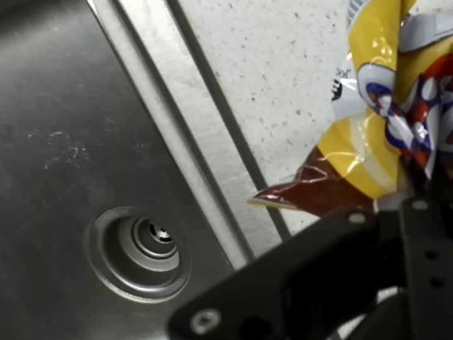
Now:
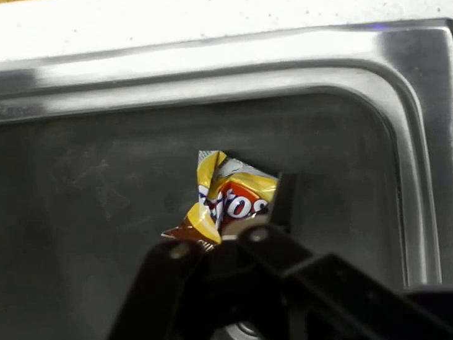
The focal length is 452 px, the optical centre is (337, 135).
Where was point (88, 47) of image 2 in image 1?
out of view
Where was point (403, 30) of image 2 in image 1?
out of view
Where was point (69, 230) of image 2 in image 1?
out of view
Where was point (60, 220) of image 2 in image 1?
out of view
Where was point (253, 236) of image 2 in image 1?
on the gripper
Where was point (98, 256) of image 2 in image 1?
out of view
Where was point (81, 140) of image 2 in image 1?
out of view
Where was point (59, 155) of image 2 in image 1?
out of view
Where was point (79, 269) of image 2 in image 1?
out of view
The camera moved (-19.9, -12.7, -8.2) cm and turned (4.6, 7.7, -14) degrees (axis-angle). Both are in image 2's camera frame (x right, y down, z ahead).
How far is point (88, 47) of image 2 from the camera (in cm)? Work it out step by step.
Match in image 1: out of view, so can't triangulate
Depth ~ 31.7 cm
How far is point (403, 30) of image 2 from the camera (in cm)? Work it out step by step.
Match in image 1: out of view, so can't triangulate
Depth ~ 29.4 cm
